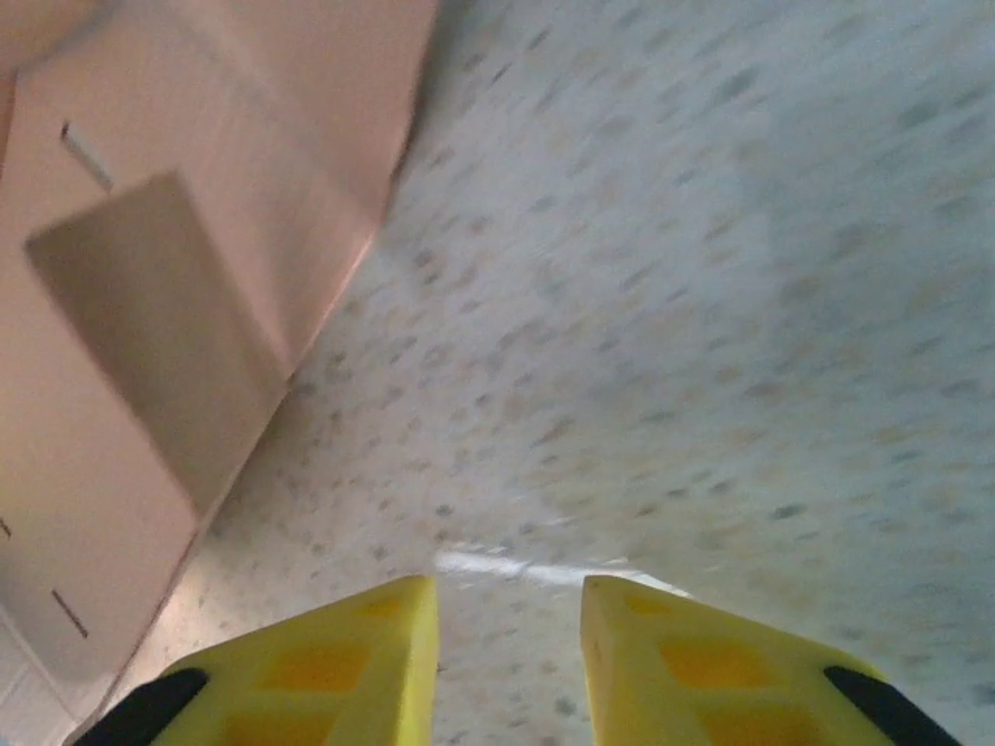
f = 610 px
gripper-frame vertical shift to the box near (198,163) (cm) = 5.7 up
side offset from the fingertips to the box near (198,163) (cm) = 6.4 left
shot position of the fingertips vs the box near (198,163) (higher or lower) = lower
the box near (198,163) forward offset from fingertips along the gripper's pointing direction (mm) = 62
